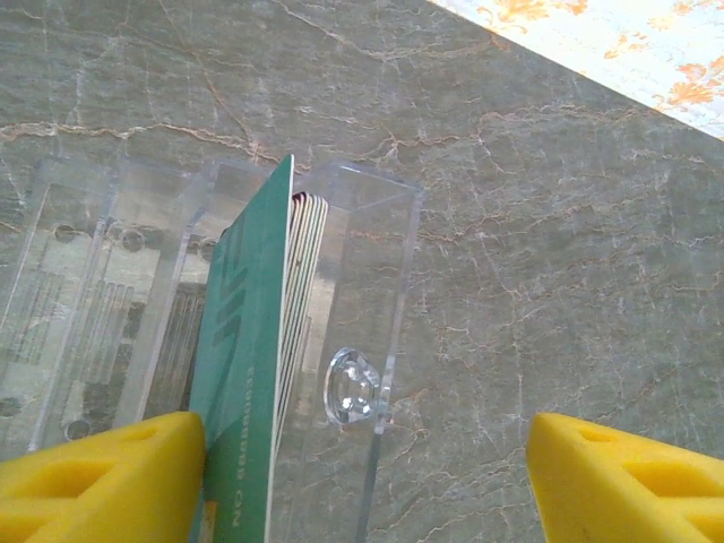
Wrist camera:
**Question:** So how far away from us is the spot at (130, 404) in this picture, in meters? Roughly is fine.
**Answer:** 0.16 m.

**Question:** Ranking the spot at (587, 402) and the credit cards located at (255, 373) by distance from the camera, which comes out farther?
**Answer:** The spot at (587, 402).

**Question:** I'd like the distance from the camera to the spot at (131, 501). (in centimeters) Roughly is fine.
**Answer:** 7 cm.

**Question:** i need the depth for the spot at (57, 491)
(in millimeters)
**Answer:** 70 mm.

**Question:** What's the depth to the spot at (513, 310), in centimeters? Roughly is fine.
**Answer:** 24 cm.

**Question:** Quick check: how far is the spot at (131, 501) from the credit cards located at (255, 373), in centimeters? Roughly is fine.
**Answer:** 3 cm.

